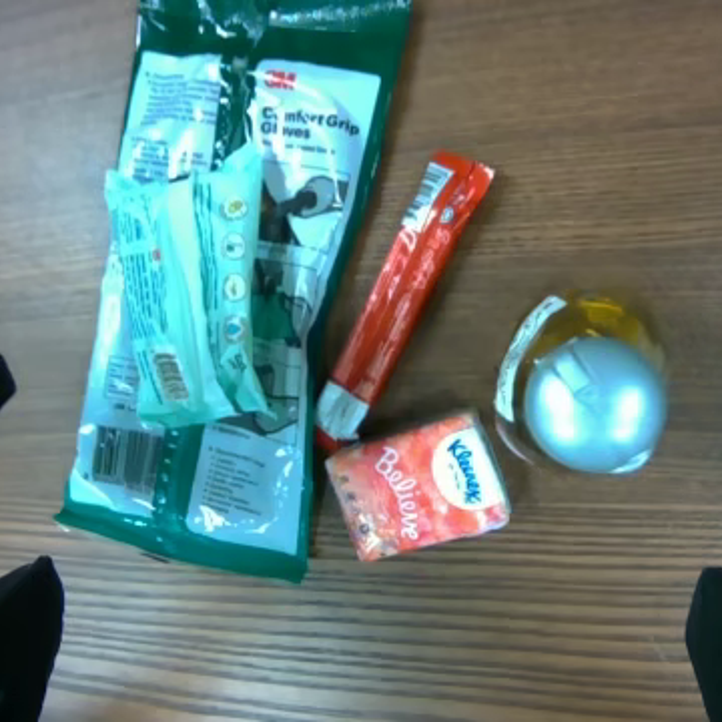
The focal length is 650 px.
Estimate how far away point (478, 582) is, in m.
0.32
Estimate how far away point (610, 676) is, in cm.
31.1
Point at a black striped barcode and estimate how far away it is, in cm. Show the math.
Position in the image: (129, 450)
Edges: (95, 452), (156, 466)
Size in the image = √((156 − 95)² + (466 − 452)²) = 63 px
Physical size ≈ 3.4 cm
Depth = focal length × physical size ÷ size in the image = 650 × 3.4 ÷ 63 = 35.1 cm
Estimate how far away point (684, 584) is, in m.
0.30
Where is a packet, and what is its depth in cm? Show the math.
Position in the image: (454, 181)
Edges: (323, 446), (466, 159)
Size in the image = √((466 − 323)² + (446 − 159)²) = 321 px
Physical size ≈ 15.4 cm
Depth = focal length × physical size ÷ size in the image = 650 × 15.4 ÷ 321 = 31.2 cm
